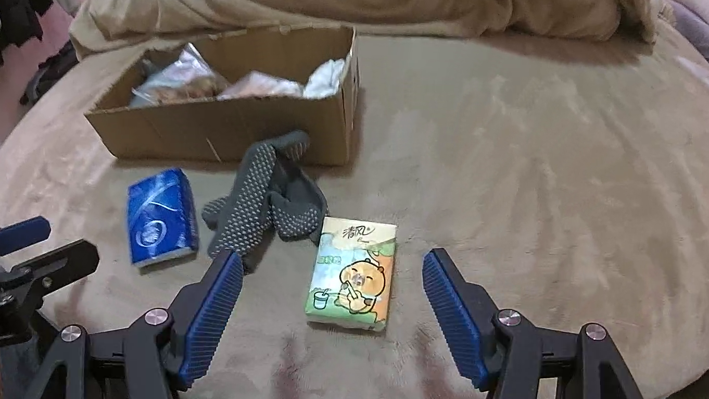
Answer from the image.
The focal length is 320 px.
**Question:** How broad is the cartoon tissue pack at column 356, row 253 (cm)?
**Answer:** 4.5 cm

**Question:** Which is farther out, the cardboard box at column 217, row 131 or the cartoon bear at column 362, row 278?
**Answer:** the cardboard box

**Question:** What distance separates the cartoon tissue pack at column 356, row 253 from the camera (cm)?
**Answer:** 18.3 cm

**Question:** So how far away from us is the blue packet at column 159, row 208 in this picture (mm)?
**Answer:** 222 mm

